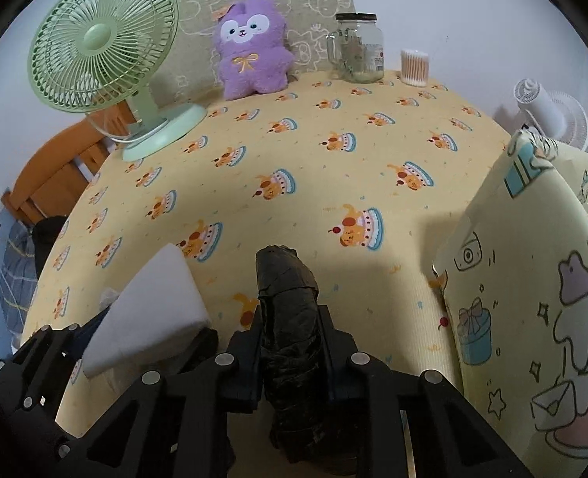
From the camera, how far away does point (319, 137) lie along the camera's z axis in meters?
0.242

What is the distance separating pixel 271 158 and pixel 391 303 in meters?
0.174

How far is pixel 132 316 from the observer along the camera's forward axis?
0.355ft

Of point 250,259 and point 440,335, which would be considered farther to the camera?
point 250,259

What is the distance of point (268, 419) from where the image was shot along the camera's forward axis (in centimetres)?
9.5

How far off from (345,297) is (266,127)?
9.22 inches

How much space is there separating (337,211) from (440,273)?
87 millimetres

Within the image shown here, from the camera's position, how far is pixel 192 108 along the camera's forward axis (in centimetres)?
35.3

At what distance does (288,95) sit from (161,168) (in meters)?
0.231

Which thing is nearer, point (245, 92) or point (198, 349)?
point (198, 349)

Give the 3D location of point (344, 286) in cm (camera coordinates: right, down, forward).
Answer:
(2.9, 2.7, 13.5)

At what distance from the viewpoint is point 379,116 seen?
0.261m

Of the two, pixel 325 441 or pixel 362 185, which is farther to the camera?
pixel 362 185

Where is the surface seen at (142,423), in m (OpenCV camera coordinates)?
(-0.042, 0.049, 0.041)

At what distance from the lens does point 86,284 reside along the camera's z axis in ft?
0.558

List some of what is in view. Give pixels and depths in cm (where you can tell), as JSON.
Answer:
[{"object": "foam block", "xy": [152, 313], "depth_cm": 11.0}, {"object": "cartoon-print bag", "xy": [527, 298]}, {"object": "white fan", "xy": [547, 106]}, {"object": "black plastic roll", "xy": [289, 329], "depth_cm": 8.0}]

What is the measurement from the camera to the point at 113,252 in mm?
188

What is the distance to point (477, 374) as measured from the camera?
66 millimetres
